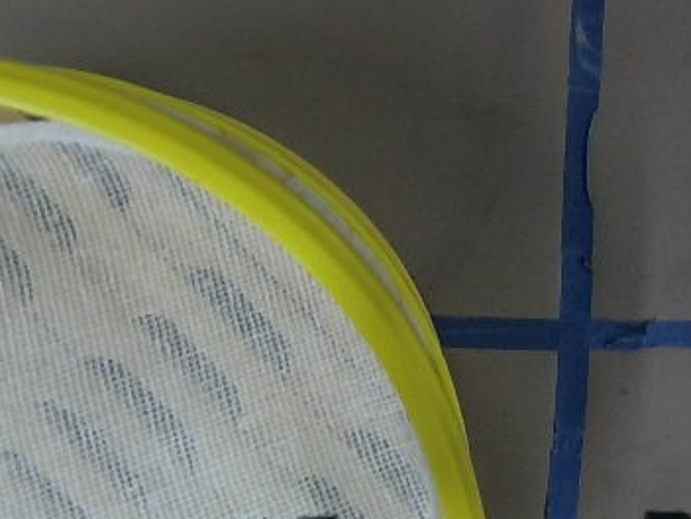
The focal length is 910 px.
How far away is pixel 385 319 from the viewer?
168 millimetres

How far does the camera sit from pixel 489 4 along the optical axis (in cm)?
27.3

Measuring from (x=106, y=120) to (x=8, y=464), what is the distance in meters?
0.087

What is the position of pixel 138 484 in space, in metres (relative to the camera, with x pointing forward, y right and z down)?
(0.206, -0.045, 0.049)

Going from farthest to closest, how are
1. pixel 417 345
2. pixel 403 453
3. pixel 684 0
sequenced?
pixel 684 0 → pixel 403 453 → pixel 417 345

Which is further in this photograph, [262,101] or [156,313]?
[262,101]

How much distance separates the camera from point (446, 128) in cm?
27.8

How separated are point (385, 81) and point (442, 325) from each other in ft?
0.255

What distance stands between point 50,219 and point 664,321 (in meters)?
0.187

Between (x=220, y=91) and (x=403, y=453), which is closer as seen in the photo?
(x=403, y=453)

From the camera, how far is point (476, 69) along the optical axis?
0.275 meters

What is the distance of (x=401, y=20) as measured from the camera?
274 mm

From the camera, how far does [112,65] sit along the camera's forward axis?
27.8 cm

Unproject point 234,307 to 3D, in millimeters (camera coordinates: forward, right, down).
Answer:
(199, -24, 10)

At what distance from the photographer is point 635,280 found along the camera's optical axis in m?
0.282

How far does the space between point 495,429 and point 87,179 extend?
0.156m

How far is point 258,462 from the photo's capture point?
20.3cm

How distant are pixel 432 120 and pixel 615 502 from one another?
136 mm

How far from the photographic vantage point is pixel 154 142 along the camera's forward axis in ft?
0.535

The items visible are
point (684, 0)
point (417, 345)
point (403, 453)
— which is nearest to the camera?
point (417, 345)

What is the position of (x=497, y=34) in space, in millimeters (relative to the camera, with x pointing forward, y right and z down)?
(274, 46, -69)

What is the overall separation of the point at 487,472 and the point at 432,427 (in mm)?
130

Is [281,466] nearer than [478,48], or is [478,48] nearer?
[281,466]
